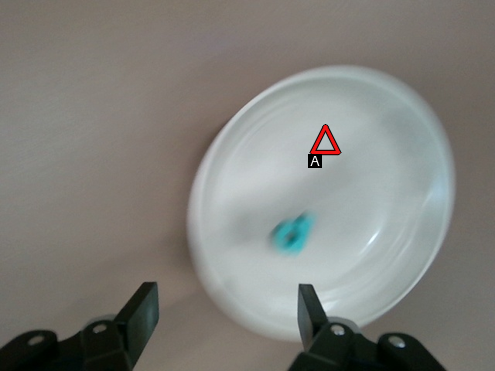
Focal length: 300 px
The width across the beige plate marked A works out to 233 mm.
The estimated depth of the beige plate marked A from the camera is 223 mm.
